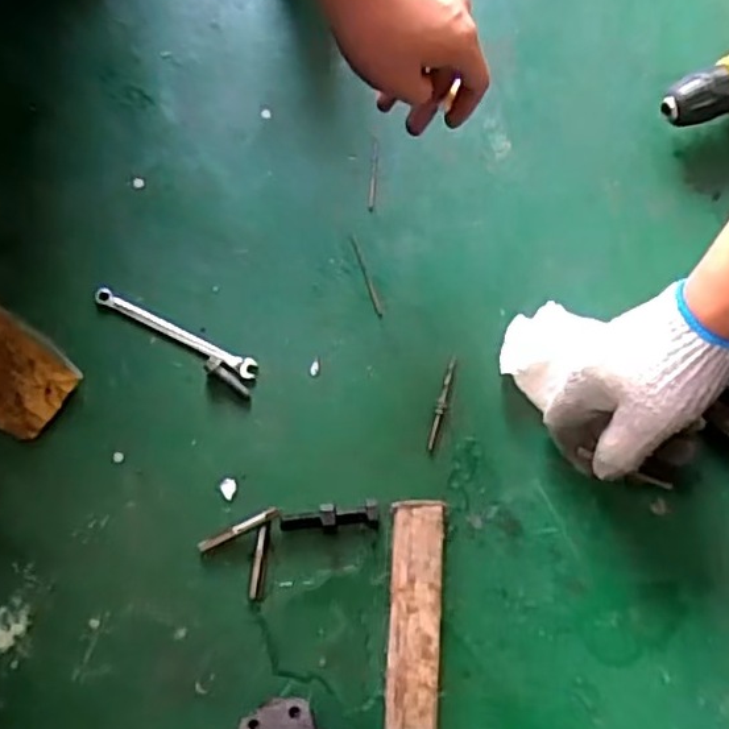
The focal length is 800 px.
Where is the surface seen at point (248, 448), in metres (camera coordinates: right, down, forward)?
(-0.082, 0.060, 0.565)

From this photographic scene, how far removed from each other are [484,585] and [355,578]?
0.292 ft

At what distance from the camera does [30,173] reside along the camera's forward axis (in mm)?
626

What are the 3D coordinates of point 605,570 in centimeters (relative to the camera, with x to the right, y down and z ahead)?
(16.7, 14.2, 55.6)

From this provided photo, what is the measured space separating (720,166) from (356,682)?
19.16 inches

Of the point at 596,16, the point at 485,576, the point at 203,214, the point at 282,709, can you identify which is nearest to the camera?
the point at 282,709

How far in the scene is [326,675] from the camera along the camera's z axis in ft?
1.731

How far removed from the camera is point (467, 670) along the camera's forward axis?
0.533 metres

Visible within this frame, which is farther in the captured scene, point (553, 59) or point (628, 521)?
point (553, 59)

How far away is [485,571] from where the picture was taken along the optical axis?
55.2 centimetres

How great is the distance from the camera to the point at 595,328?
569mm

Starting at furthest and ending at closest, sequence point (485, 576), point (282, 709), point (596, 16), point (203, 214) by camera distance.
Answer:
1. point (596, 16)
2. point (203, 214)
3. point (485, 576)
4. point (282, 709)

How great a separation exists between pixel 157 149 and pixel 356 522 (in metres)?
0.327

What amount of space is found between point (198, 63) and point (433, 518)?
1.334ft

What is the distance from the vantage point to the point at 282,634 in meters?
0.534

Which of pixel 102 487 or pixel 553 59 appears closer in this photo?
pixel 102 487

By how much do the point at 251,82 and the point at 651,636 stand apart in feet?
1.683

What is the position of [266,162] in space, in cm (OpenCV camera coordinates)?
(-7.7, -15.8, 63.1)

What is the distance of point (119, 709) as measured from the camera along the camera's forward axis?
0.516 metres

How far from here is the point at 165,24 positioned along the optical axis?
2.192 feet

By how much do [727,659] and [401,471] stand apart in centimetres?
25.3

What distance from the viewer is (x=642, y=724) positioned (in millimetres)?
531
